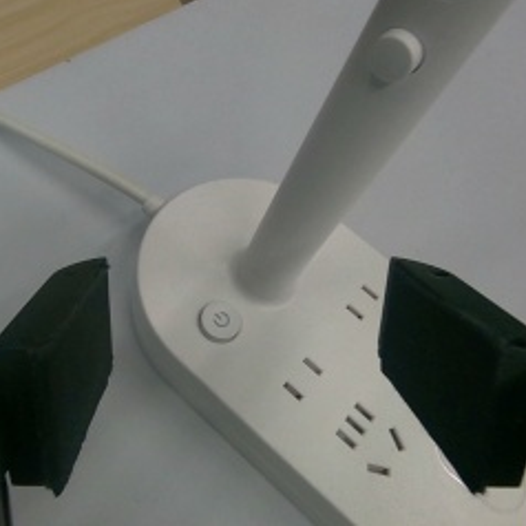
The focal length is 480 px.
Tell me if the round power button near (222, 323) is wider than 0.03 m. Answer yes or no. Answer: No.
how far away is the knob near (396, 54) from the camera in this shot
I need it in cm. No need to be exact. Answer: 9 cm.
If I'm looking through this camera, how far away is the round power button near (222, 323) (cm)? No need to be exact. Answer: 18 cm.
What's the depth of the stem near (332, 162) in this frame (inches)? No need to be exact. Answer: 5 in.
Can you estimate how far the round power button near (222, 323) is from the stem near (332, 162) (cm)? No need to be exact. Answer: 8 cm.
